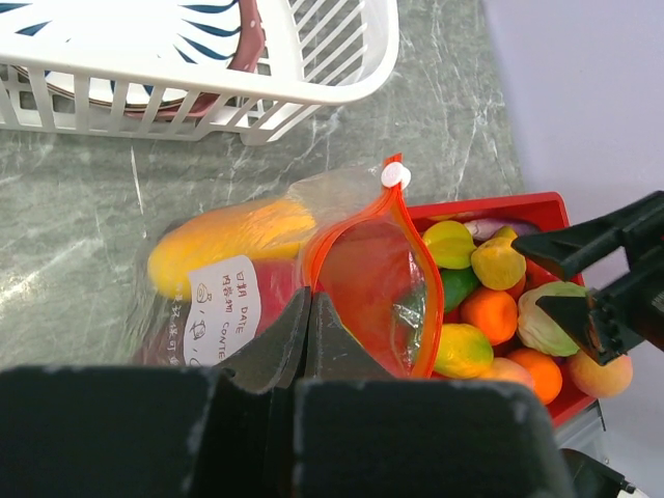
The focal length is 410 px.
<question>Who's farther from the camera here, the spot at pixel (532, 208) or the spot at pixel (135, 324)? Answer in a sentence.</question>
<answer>The spot at pixel (532, 208) is further away.</answer>
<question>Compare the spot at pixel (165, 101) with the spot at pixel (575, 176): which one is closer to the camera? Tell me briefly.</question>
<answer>The spot at pixel (165, 101).</answer>
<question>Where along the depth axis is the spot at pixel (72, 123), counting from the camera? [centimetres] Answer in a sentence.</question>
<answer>The spot at pixel (72, 123) sits about 31.9 centimetres away.</answer>
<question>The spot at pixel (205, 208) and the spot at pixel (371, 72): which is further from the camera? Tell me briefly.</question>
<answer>The spot at pixel (205, 208), I'd say.</answer>
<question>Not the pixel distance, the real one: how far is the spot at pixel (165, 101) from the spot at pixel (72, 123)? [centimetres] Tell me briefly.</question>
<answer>Approximately 8.1 centimetres.</answer>
